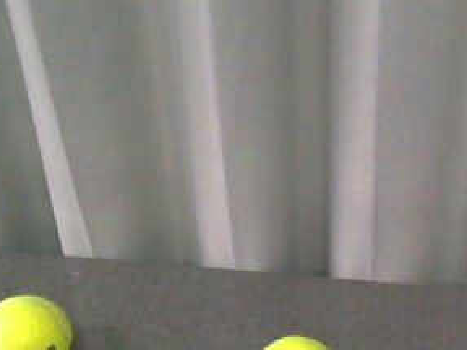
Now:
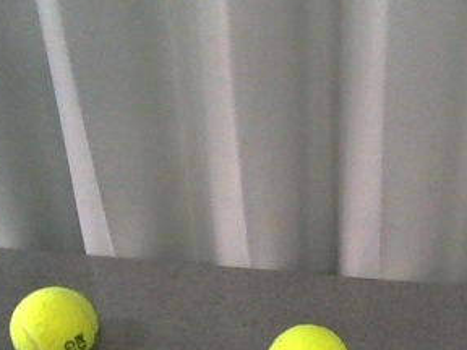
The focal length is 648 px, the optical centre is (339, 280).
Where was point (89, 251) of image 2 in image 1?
[66, 252]
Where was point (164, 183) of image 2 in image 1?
[144, 181]
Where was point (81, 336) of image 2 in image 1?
[54, 348]
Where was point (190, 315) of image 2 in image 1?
[172, 321]
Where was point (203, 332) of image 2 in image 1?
[185, 341]
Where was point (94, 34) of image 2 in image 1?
[66, 23]
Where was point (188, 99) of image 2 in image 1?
[169, 92]
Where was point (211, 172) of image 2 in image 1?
[194, 169]
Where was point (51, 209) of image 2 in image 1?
[25, 208]
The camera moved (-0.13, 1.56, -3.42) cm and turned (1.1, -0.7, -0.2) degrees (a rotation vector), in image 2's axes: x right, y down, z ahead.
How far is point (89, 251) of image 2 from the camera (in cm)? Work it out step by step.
Match in image 1: (66, 252)
Lens distortion: small
Corrected for the turn = (66, 252) rotated by (-1.1, 0.7, 0.2) degrees = (76, 264)
Disparity in x = 76 − 89 = -13 px
Pixels from centre = 76 − 339 = -263 px
Depth = (focal length × move right − pixels from centre × move ahead) / disparity = (648 × (-0.13) − (-263) × (-3.42)) / (-13) = (-84.24 − 899.46) / (-13) = -983.7 / (-13) = 75.7 cm
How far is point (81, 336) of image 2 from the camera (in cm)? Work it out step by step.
Match in image 1: (54, 348)
Lens distortion: small
Corrected for the turn = (54, 348) rotated by (-1.1, 0.7, 0.2) degrees = (63, 359)
Disparity in y = 359 − 336 = 23 px
Pixels from centre = 359 − 280 = 79 px
Depth = (focal length × move down − pixels from centre × move ahead) / disparity = (648 × 1.56 − 79 × (-3.42)) / 23 = (1010.88 − (-270.18)) / 23 = 1281.06 / 23 = 55.7 cm
